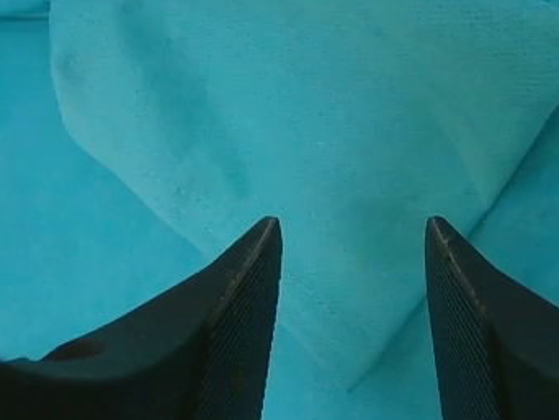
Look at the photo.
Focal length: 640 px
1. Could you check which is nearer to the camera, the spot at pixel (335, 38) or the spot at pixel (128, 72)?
the spot at pixel (335, 38)
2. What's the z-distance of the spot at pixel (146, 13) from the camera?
~0.210 m
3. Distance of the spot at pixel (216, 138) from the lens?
~0.221 m
